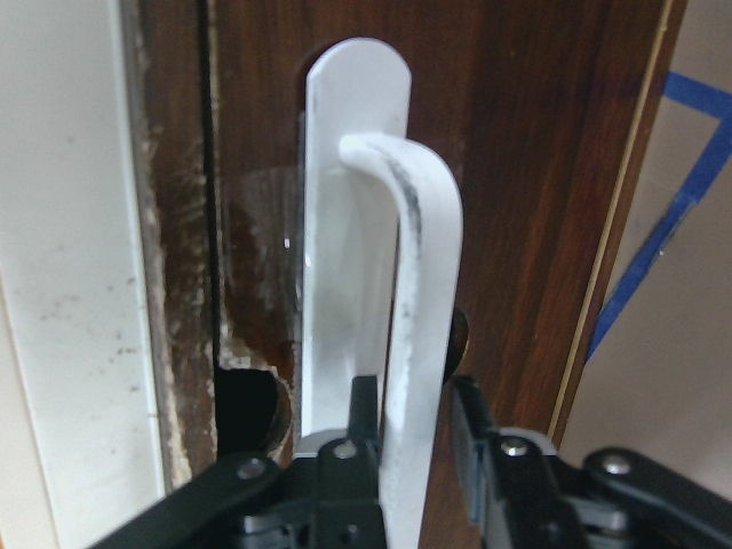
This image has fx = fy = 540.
(1) I'd like to know which is nearer the camera: the spot at pixel (158, 515) or the spot at pixel (208, 160).
Solution: Looks like the spot at pixel (158, 515).
(2) At what distance from the camera does the spot at pixel (437, 25) appear? (Unit: m)
Solution: I'd estimate 0.139 m.
(3) Need depth of the spot at pixel (288, 382) from the camera. (Unit: m)
Solution: I'd estimate 0.150 m.
(4) Estimate how far from the lens the spot at pixel (289, 495) is. (Unit: m)
Solution: The camera is 0.104 m from the spot at pixel (289, 495).
(5) Which lies at a shorter distance from the camera: the spot at pixel (60, 246) or the spot at pixel (557, 293)?
Solution: The spot at pixel (60, 246) is closer.
(6) If you measured straight from the spot at pixel (557, 293) to the spot at pixel (289, 495) with a ruler, what would you get? (Unit: m)
Solution: About 0.162 m, straight-line.
